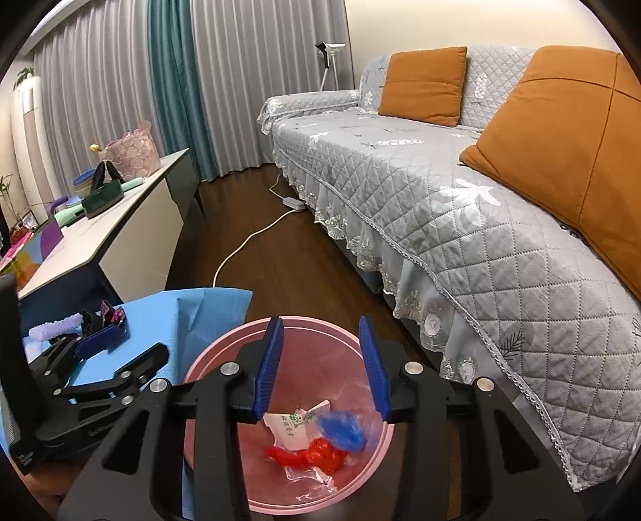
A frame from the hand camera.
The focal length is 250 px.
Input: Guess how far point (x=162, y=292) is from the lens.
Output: approx. 33.6 centimetres
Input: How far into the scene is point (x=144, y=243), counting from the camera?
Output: approx. 48.6 centimetres
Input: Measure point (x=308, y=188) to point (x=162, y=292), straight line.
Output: approx. 67.4 centimetres
